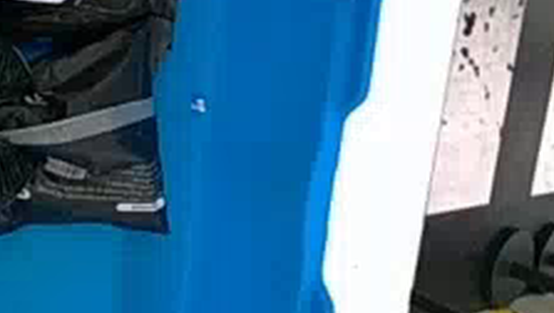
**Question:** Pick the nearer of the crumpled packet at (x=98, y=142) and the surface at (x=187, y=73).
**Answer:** The crumpled packet at (x=98, y=142) is closer to the camera.

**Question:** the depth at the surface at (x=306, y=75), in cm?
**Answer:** About 22.1 cm.

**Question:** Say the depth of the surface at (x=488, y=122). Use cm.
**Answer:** 199.6 cm.

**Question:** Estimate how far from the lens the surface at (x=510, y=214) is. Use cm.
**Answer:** 227.3 cm from the camera.

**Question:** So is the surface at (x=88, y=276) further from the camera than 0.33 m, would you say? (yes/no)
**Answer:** No.

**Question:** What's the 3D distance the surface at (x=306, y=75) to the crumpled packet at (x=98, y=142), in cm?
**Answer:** Around 8.8 cm, point to point.

